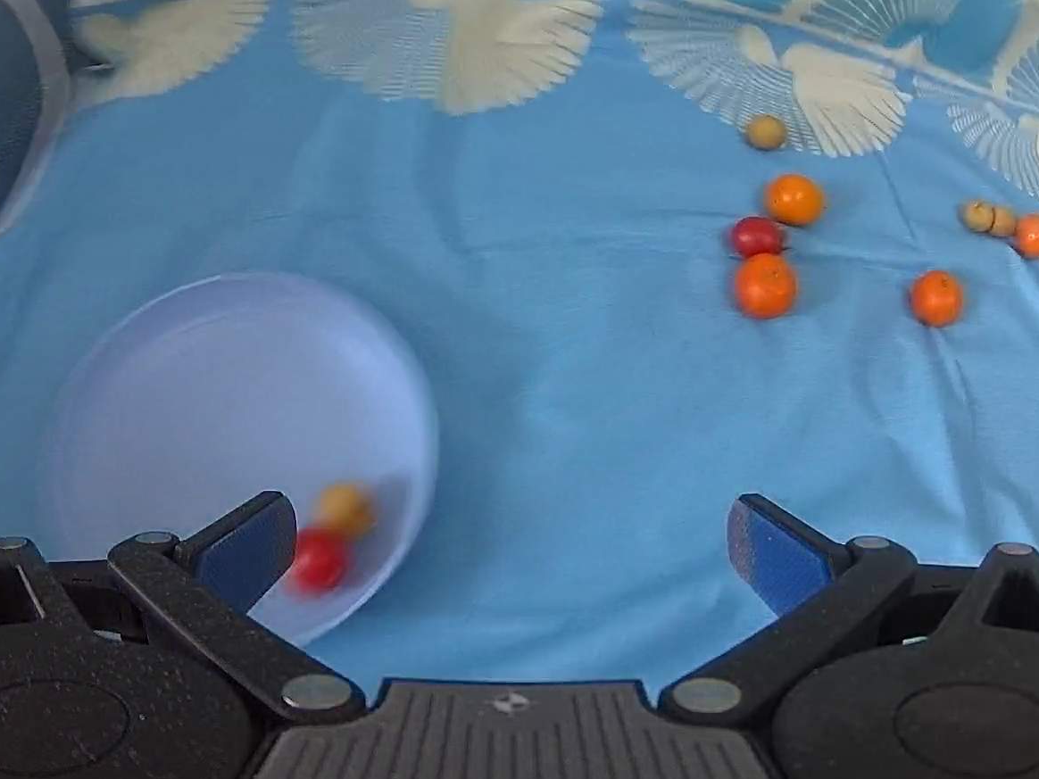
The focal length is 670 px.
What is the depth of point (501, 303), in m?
0.365
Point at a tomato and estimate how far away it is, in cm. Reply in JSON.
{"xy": [323, 558], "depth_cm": 26.4}
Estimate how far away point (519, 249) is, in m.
0.384
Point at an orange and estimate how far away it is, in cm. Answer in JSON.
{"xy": [765, 284], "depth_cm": 36.1}
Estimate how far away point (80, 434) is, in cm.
28.1
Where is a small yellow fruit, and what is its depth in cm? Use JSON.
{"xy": [344, 509], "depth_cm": 27.8}
